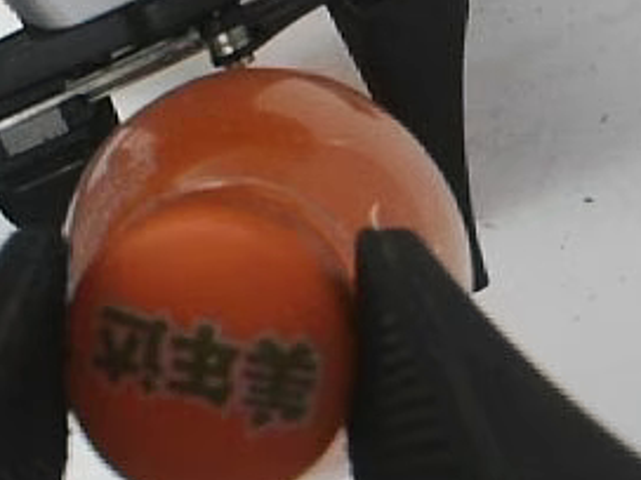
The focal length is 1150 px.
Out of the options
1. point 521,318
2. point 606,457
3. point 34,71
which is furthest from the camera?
point 521,318

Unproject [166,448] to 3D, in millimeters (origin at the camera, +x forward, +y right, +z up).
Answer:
(110, -14, -19)

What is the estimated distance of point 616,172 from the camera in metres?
0.354

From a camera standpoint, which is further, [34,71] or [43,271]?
[34,71]

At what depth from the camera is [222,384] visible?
0.109 meters

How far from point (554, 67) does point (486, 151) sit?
0.033m

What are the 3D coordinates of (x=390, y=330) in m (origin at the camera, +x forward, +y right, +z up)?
(0.101, 0.006, -0.008)

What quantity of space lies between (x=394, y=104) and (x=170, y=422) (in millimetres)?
136

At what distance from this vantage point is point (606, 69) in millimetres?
350

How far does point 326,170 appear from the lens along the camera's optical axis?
135mm

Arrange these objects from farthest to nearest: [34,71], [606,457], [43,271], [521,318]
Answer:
[521,318]
[34,71]
[43,271]
[606,457]

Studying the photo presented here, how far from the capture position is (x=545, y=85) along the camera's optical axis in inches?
13.80

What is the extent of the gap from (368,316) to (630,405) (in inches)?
10.80

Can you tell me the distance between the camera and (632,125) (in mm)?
352

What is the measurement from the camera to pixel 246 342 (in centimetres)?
10.8

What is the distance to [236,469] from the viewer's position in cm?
11.1

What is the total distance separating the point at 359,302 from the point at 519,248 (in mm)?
254

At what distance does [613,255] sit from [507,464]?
0.942ft

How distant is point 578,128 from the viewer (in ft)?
1.156

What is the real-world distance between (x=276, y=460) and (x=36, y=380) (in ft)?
0.083

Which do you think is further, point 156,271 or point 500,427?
point 156,271

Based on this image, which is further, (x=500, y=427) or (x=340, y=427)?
(x=340, y=427)

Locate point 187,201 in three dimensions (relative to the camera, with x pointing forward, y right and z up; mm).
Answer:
(110, -13, 4)
